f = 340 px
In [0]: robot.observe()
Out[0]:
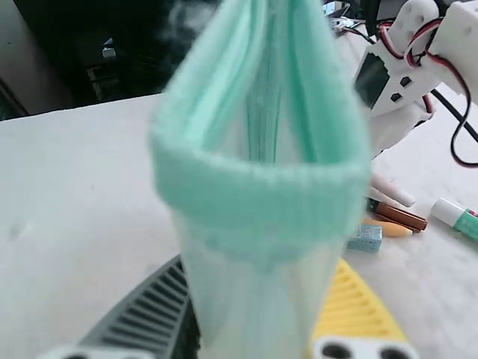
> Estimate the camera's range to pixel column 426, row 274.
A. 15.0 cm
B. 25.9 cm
B
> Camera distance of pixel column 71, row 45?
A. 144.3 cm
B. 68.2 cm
A
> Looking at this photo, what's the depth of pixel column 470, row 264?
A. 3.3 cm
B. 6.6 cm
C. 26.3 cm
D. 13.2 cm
C
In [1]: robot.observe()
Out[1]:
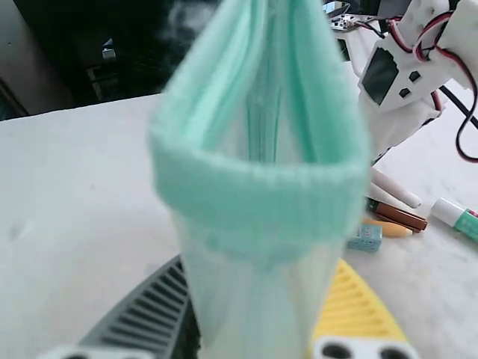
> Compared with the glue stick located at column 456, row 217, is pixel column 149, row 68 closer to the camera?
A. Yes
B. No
B
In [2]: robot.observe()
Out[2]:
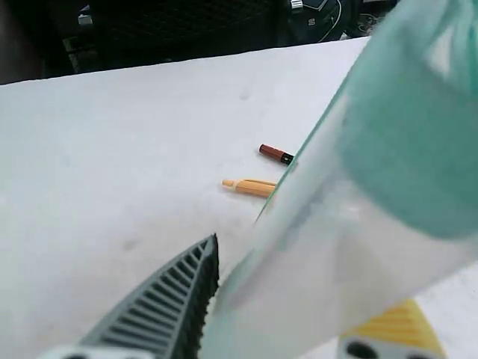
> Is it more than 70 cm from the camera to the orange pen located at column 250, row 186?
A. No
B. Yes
A
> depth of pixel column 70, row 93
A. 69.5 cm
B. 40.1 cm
B
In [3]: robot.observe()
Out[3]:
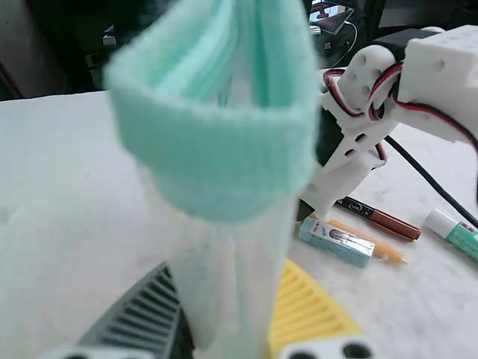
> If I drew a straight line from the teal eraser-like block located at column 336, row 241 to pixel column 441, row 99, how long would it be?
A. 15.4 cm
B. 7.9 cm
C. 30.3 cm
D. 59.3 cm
A
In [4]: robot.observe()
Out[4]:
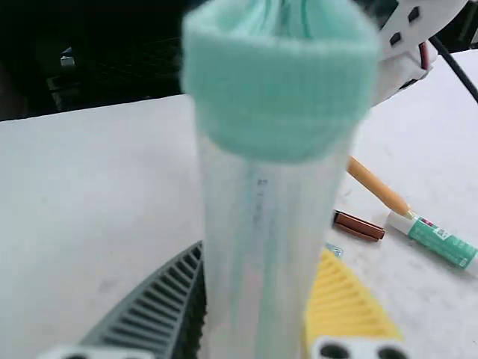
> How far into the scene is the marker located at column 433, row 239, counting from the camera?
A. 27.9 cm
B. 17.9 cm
A
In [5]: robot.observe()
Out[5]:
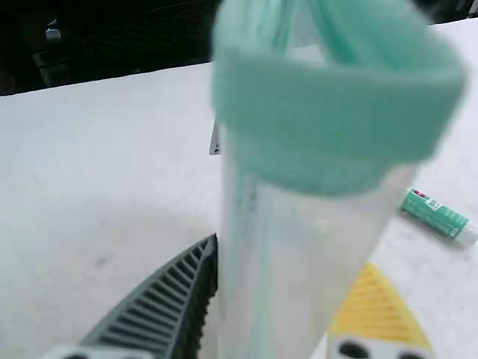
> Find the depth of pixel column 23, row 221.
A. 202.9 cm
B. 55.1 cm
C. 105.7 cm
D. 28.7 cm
D
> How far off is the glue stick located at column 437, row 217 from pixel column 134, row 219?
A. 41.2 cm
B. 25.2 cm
B
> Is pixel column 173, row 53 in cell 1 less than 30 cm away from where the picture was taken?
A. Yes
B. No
B
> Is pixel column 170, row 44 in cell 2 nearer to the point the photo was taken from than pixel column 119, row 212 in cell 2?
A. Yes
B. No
B
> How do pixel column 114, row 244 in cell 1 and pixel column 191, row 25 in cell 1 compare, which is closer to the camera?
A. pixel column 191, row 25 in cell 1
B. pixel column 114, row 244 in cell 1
B
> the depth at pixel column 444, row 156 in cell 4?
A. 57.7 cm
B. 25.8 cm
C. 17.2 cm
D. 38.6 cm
D
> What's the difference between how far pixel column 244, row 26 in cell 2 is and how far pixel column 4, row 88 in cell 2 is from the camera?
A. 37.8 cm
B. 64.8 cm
A
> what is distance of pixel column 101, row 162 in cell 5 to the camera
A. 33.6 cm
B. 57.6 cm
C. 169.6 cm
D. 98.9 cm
A
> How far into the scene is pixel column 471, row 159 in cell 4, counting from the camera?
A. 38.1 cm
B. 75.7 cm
A
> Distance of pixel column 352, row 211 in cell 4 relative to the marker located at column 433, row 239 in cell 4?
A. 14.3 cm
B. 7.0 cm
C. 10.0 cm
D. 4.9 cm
B
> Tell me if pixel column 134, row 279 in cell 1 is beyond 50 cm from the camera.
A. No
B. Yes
A
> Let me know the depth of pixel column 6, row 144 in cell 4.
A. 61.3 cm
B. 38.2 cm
B
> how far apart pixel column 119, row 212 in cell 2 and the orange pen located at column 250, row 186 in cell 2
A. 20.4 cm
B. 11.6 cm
B
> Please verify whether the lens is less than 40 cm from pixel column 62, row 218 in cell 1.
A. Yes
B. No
A
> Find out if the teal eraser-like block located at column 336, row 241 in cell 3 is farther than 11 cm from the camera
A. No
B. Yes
B
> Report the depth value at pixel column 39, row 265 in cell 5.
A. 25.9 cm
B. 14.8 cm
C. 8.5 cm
A
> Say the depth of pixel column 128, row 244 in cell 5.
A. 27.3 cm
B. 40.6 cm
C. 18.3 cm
A
